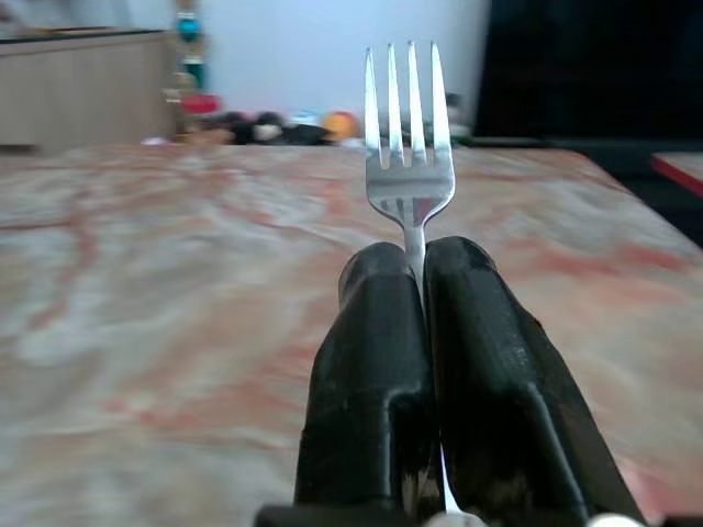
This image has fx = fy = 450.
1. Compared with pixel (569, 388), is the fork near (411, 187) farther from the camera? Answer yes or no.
Yes
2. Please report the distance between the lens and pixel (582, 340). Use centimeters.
Estimated at 29.8 cm.
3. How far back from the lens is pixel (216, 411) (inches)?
Looks like 9.8 in.
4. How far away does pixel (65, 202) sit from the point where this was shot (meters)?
Close to 0.537 m.
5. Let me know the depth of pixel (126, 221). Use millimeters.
Its depth is about 482 mm.
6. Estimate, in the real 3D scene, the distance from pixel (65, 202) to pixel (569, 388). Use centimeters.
Roughly 61.8 cm.
